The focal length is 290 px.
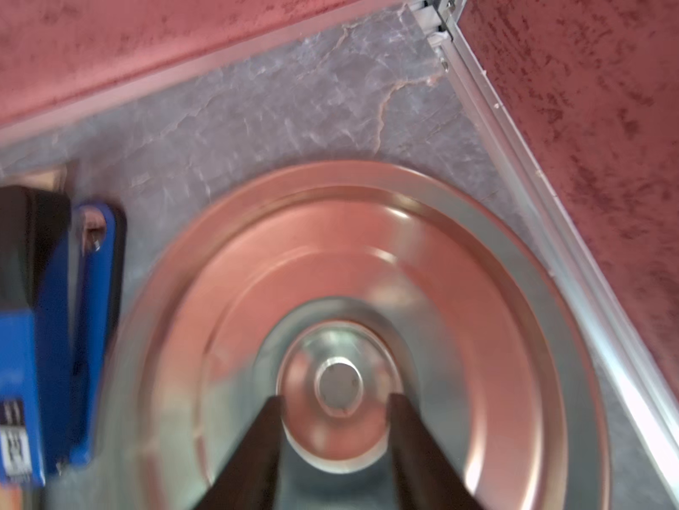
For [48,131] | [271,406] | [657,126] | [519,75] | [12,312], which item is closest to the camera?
[271,406]

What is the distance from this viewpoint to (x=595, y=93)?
0.682 feet

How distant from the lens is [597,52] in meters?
0.197

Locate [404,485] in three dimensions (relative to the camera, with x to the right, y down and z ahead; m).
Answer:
(0.017, 0.058, 0.078)

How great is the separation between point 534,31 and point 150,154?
314 millimetres

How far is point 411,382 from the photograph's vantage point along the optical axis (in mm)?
161

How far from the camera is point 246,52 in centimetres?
22.9

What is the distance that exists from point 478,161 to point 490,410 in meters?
0.158

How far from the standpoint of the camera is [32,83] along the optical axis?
0.209m

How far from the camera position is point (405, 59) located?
23.1 centimetres

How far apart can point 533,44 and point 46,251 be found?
361mm

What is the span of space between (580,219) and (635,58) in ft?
0.377

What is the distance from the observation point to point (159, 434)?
160 millimetres

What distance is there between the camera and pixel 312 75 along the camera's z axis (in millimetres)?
226

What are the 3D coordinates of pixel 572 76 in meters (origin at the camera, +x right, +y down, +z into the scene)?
(0.176, -0.125, 0.217)

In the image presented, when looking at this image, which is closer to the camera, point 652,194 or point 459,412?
point 459,412

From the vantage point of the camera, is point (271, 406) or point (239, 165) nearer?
point (271, 406)
